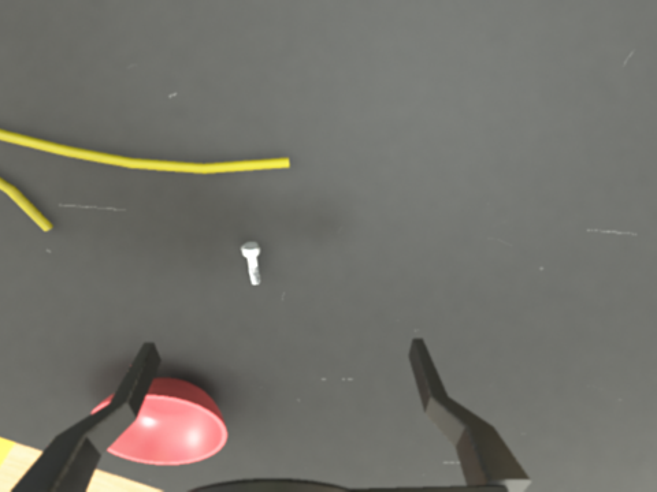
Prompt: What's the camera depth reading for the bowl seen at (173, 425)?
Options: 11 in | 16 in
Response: 11 in

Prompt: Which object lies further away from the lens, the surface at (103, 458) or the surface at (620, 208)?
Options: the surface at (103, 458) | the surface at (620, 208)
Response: the surface at (103, 458)

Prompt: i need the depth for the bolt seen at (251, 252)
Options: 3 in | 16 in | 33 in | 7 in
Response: 7 in

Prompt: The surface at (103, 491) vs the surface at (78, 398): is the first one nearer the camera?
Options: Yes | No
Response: No

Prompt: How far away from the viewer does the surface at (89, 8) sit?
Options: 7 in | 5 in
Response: 5 in

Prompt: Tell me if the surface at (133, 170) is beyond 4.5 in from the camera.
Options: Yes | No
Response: Yes

